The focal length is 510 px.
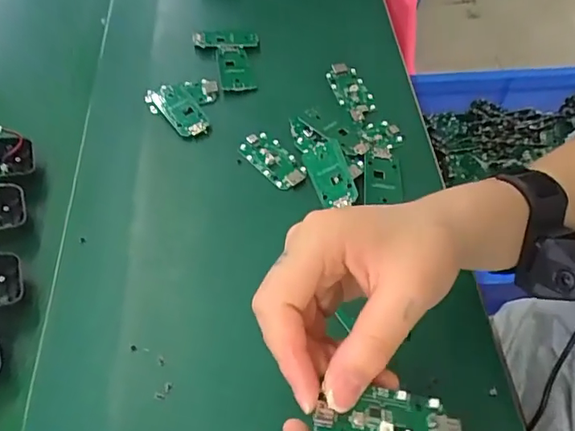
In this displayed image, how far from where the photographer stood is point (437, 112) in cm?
89.3

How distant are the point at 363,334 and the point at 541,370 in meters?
0.24

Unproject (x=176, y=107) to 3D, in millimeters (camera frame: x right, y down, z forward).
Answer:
(-97, -95, 446)

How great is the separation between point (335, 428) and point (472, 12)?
75.10 inches

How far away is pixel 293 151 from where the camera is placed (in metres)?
0.42

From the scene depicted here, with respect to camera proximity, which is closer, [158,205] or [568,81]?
[158,205]

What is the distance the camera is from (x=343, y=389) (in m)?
0.20

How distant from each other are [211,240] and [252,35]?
232 mm

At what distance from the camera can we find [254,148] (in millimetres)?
428

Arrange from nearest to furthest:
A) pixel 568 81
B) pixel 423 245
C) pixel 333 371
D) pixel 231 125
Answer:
pixel 333 371, pixel 423 245, pixel 231 125, pixel 568 81

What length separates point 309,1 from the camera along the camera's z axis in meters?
0.64

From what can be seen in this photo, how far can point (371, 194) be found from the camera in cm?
39.7

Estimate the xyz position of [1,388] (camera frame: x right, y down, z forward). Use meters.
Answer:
(-0.186, 0.112, 0.329)

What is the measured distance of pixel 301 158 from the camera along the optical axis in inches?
16.53

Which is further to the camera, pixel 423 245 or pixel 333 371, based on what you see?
pixel 423 245

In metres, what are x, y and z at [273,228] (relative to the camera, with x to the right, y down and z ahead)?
(-0.011, 0.010, 0.385)

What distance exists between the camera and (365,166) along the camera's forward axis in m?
0.41

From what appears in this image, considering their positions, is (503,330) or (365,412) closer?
(365,412)

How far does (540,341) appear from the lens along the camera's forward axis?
15.25 inches

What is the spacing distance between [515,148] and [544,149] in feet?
0.15

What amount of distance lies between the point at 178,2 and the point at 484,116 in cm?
57.0

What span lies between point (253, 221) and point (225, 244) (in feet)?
0.09

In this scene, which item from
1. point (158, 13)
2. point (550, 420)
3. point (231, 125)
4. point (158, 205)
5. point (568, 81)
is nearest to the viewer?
point (550, 420)
